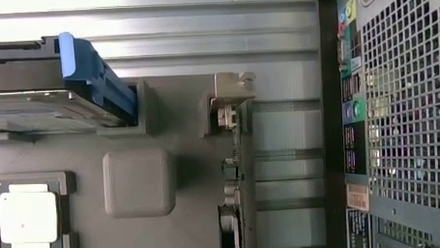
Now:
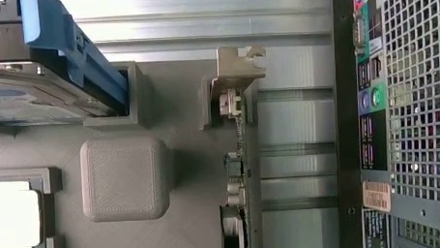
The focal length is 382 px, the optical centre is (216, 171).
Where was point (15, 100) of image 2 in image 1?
[43, 115]
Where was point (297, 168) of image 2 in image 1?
[288, 171]
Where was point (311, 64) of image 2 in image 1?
[301, 77]
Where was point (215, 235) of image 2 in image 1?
[213, 232]
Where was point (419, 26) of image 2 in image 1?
[389, 50]
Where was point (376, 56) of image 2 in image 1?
[357, 73]
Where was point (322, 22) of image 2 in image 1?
[311, 40]
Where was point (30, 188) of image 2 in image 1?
[48, 190]
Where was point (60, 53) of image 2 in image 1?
[88, 82]
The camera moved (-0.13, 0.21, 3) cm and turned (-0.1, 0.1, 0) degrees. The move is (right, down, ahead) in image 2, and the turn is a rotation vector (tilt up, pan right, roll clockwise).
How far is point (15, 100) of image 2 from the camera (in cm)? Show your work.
In image 1: (43, 115)
Lens distortion: small
Corrected for the turn = (43, 115) rotated by (0.1, -0.1, 0) degrees = (42, 114)
Shift in x = 42 − 15 = 27 px
Pixels from centre = 42 − 216 = -174 px
Depth = (focal length × move right − pixels from centre × move ahead) / shift = (382 × (-0.13) − (-174) × 3) / 27 = (-49.66 − (-522)) / 27 = 472.34 / 27 = 17.5 cm
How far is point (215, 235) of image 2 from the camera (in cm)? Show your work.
In image 1: (213, 232)
Lens distortion: small
Corrected for the turn = (213, 232) rotated by (0.1, -0.1, 0) degrees = (212, 231)
Shift in y = 231 − 235 = -4 px, too small to triangulate
Depth by eye ≈ 27.5 cm
